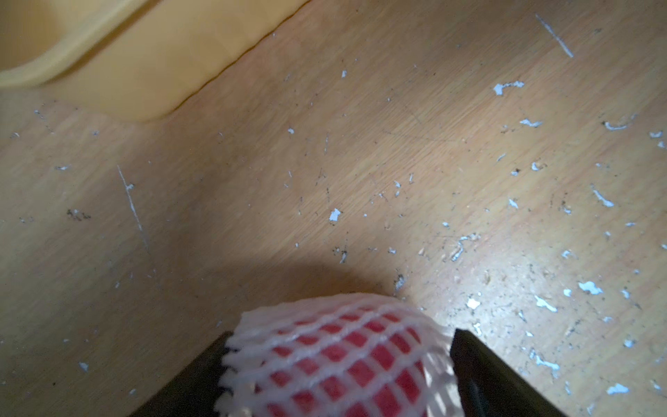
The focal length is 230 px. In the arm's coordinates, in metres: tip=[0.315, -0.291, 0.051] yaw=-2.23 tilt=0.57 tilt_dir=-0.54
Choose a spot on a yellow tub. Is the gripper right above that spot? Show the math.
Yellow tub: at (121, 57)
Spot straight below the gripper: (347, 311)
Gap right in the picture ~ -0.098 m
Gap up in the picture ~ 0.115 m
Picture right, in the arm's axes = (cos(yaw), sin(yaw)) = (cos(-2.23), sin(-2.23)) = (-0.612, -0.790)
Picture up, in the arm's axes = (-sin(yaw), cos(yaw)) = (0.790, -0.612)
Move = gap right * picture right + gap up * picture up = -0.098 * (-0.612, -0.790) + 0.115 * (0.790, -0.612) = (0.151, 0.007) m
Goal = tip + move = (0.315, -0.291) + (0.151, 0.007) = (0.466, -0.284) m
Distance to move = sqrt(0.151**2 + 0.007**2) = 0.151 m
Lined up (within 0.02 m)? 0.151 >= 0.02, so no
